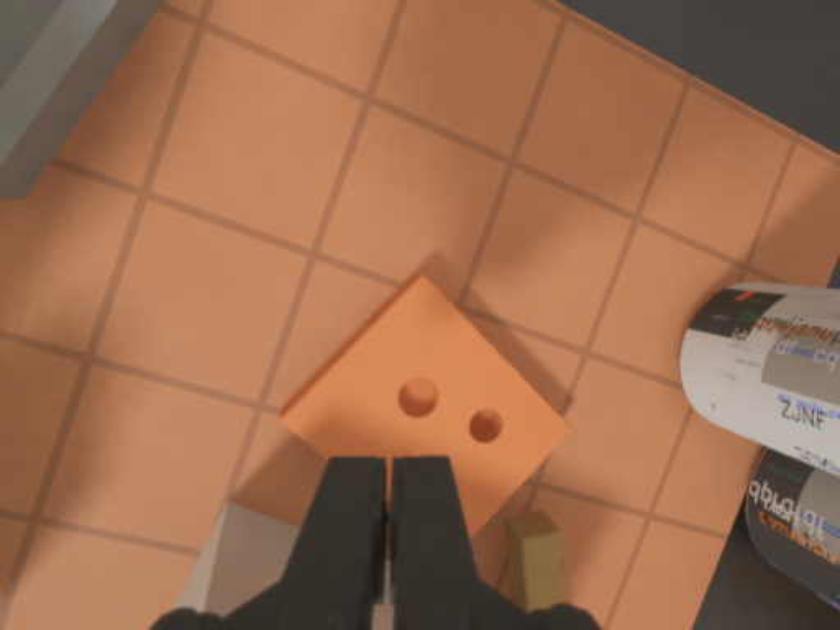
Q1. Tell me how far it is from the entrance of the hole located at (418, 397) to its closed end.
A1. 0.6 centimetres

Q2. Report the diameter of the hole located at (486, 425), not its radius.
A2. 1.1 centimetres

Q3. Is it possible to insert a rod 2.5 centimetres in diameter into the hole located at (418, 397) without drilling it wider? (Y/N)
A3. N

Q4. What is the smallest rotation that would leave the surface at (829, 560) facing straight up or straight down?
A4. 90 deg

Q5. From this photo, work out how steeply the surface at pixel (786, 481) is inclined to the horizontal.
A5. 90 deg

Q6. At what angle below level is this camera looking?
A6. 75 deg

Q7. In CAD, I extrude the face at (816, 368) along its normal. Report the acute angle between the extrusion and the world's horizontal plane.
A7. 0 deg

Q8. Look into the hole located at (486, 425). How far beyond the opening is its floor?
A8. 0.9 centimetres

